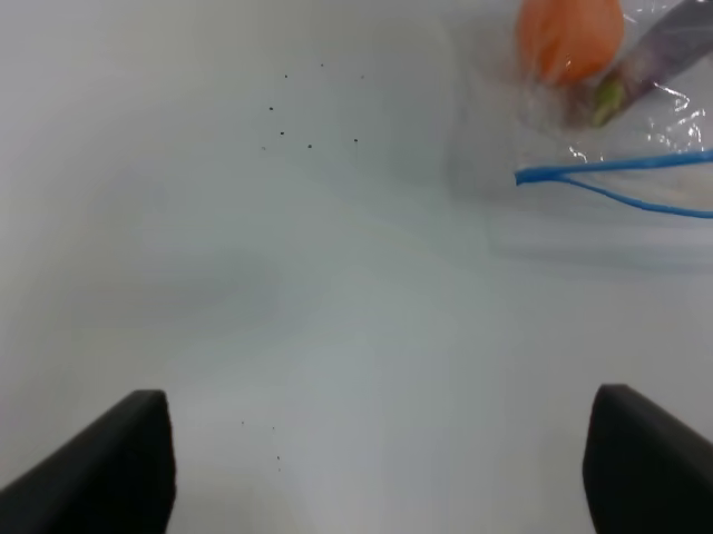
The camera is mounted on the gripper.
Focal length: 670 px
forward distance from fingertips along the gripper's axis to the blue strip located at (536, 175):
407 mm
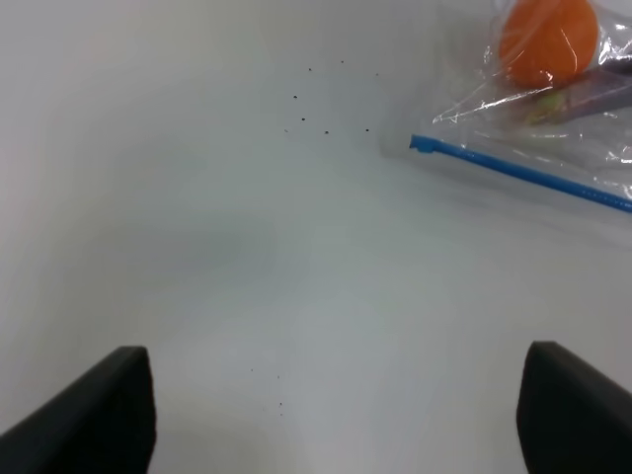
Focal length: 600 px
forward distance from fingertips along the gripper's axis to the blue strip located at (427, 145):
414 mm
